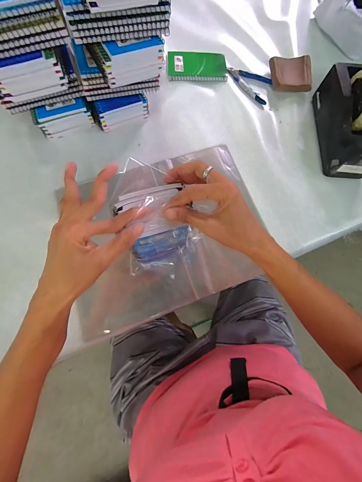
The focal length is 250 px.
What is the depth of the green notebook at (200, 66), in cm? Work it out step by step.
Endpoints: (166, 66), (227, 66)
Physical span ~ 13.3 cm
Apparent span = 227 - 166 = 61 px
Distance from the camera = focal length * physical span / apparent span = 250 * 13.3 / 61 = 54.5 cm
